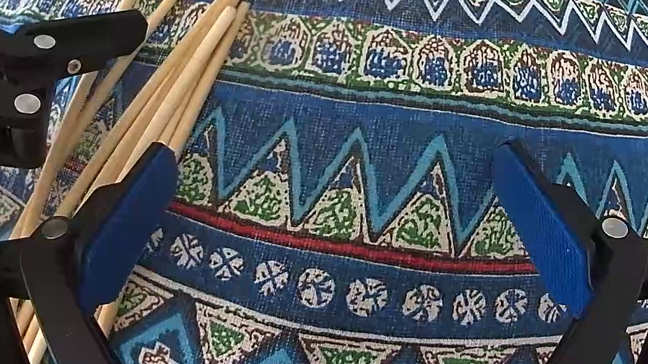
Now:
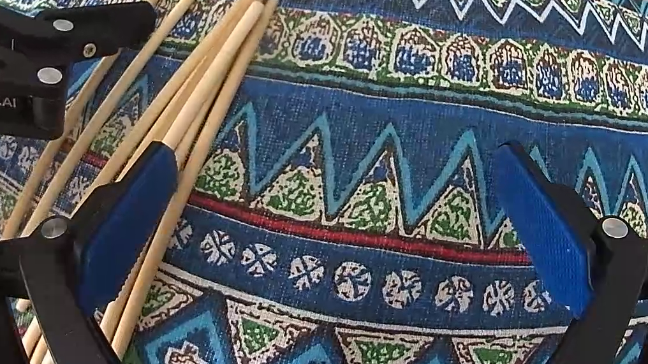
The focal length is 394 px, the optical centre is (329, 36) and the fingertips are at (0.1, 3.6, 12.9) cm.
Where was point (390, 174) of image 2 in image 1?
[356, 180]
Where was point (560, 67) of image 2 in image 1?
[540, 69]
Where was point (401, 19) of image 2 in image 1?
[373, 21]
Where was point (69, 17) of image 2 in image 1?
[51, 32]
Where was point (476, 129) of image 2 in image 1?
[447, 134]
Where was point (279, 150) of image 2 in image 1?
[246, 155]
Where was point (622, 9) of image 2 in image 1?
[607, 7]
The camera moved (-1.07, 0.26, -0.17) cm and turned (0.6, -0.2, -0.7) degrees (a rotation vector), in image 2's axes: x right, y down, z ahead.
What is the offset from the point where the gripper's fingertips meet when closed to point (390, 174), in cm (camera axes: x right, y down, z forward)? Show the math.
In image 1: (356, 180)
Lens distortion: small
With the camera's turn undone = (356, 180) rotated by (-0.6, 0.2, 0.7) degrees = (356, 185)
Shift in x = 356 - 390 = -34 px
Pixels from centre = 356 - 329 = 27 px
Depth = (focal length * move right - pixels from centre * move ahead) / shift = (394 * (-1.07) - 27 * (-0.17)) / (-34) = (-421.58 - (-4.59)) / (-34) = -416.99 / (-34) = 12.3 cm
Right of the camera: about 2.0 cm
Down from the camera: about 4.5 cm
From the fingertips = (right, down, depth) - fingertips = (2.0, 4.5, 12.3) - (0.1, 3.6, 12.9) = (1.9, 0.9, -0.6) cm
If I closed now, would that point be between the fingertips? yes
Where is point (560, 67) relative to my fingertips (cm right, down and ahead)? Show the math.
In image 1: (540, 69)
Lens distortion: too large to triangulate
Estimated depth: about 13.6 cm
Right of the camera: about 9.2 cm
Down from the camera: about 1.3 cm
From the fingertips = (right, down, depth) - fingertips = (9.2, 1.3, 13.6) - (0.1, 3.6, 12.9) = (9.1, -2.3, 0.7) cm
If I closed now, would that point be between the fingertips? no
